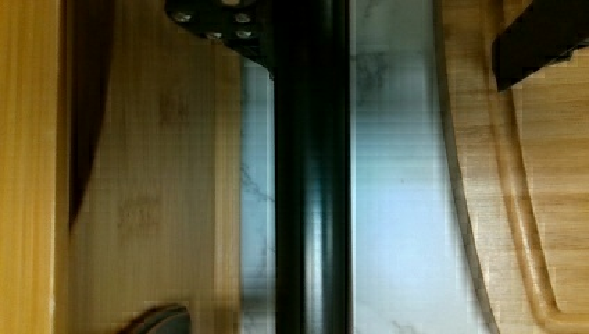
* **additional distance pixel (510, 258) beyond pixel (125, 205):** 6.4 cm
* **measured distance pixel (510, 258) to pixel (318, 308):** 10.3 cm
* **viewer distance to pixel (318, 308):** 11.1 cm
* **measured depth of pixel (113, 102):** 10.7 cm
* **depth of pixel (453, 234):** 19.4 cm
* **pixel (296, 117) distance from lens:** 11.3 cm
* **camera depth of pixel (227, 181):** 19.1 cm
